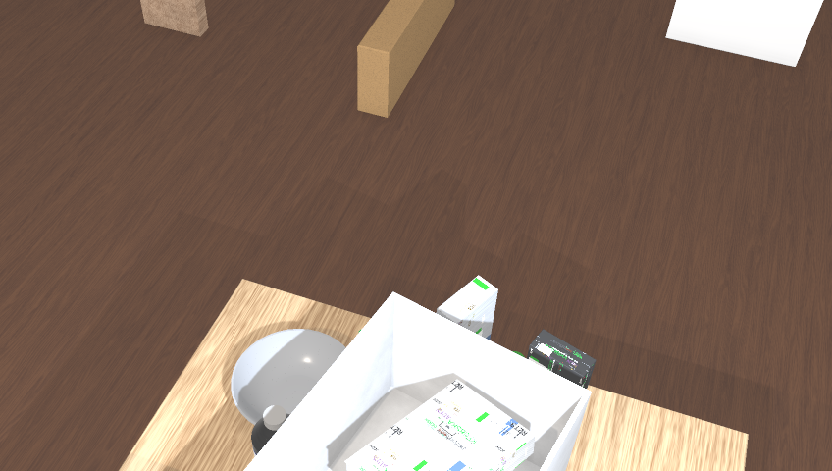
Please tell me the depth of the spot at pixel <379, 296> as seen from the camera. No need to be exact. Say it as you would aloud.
Eight feet
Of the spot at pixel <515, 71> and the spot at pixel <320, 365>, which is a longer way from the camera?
The spot at pixel <515, 71>
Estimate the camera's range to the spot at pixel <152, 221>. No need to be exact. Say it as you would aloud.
Nine feet
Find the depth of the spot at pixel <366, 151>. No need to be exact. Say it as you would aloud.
Ten feet
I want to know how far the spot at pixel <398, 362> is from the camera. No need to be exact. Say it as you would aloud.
Four feet
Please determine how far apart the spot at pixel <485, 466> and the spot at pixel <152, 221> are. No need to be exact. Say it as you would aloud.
Six feet
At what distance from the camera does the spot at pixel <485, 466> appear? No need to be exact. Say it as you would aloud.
Four feet
